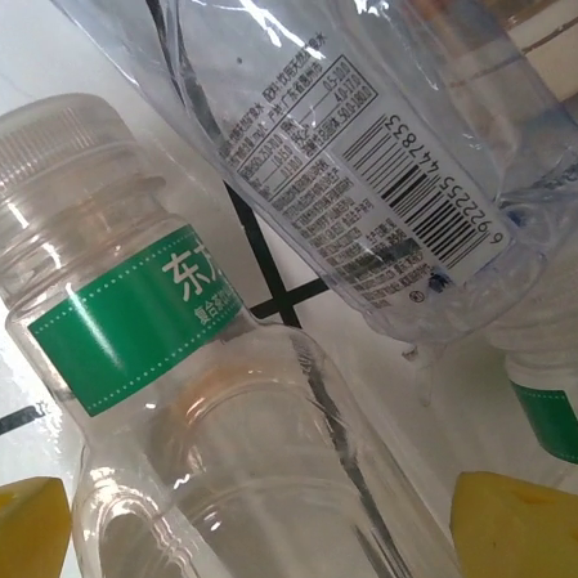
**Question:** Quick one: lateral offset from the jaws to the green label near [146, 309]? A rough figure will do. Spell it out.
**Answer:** Left: eighteen millimetres.

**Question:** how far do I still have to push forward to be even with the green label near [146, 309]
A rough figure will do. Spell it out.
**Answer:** Six millimetres.

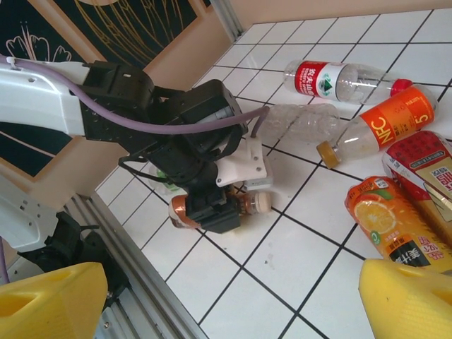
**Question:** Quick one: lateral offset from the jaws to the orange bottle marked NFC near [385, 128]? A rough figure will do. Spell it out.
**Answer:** Right: two hundred nine millimetres.

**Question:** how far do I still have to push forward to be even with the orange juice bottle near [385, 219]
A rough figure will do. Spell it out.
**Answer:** One hundred seventy-two millimetres.

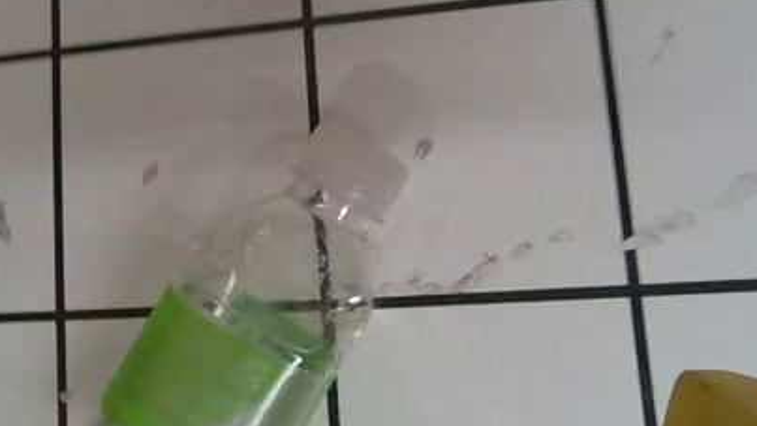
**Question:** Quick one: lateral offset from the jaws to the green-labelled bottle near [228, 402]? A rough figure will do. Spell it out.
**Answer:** Left: nineteen millimetres.

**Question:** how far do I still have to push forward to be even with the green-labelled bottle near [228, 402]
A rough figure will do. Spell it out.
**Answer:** Seventy-nine millimetres.

